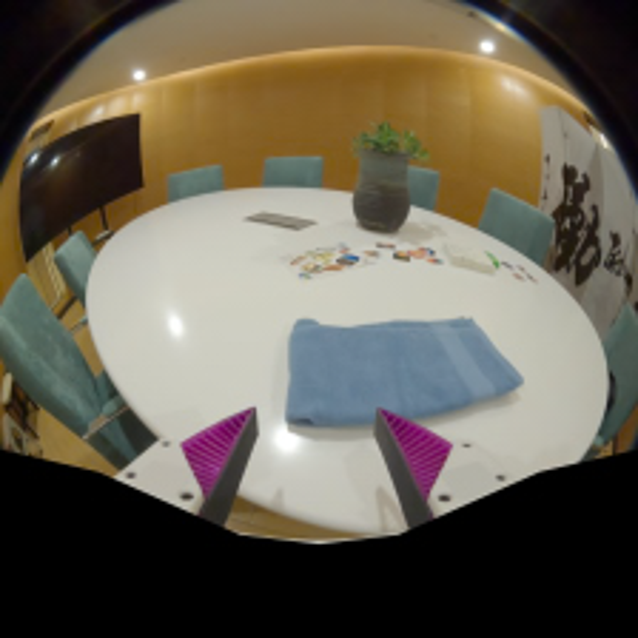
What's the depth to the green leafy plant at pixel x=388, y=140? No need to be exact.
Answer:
58 centimeters
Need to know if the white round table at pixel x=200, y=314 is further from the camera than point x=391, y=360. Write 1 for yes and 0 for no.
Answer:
1
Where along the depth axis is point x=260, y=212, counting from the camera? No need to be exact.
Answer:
102 centimeters
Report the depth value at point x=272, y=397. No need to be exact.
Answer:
31 centimeters
